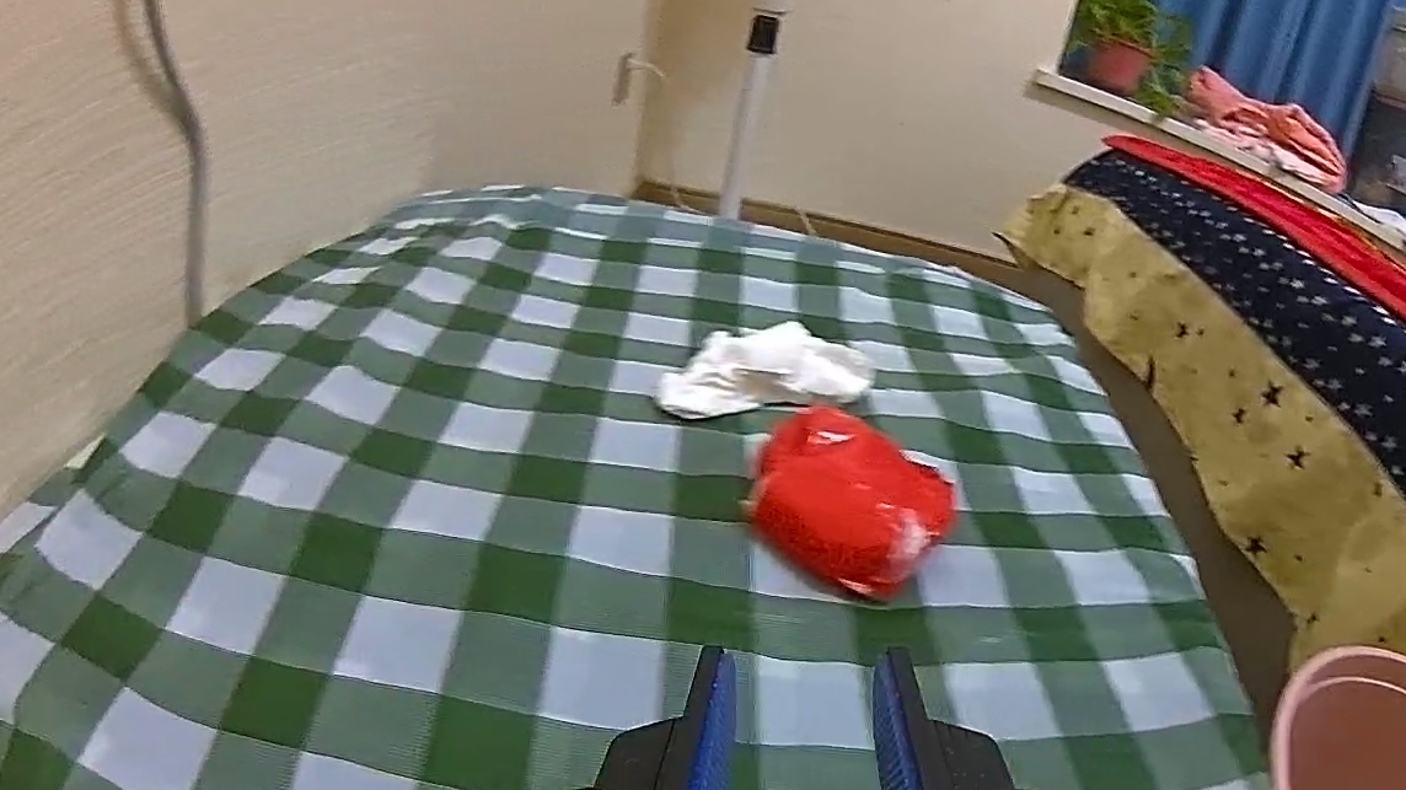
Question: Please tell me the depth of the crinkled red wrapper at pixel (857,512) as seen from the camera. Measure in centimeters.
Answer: 25.4 cm, roughly.

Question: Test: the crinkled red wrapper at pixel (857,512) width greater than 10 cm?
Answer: no

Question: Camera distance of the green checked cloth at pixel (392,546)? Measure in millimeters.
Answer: Estimated at 215 mm.

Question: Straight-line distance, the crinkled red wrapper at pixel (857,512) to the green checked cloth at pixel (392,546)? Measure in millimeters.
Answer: Approximately 154 mm.

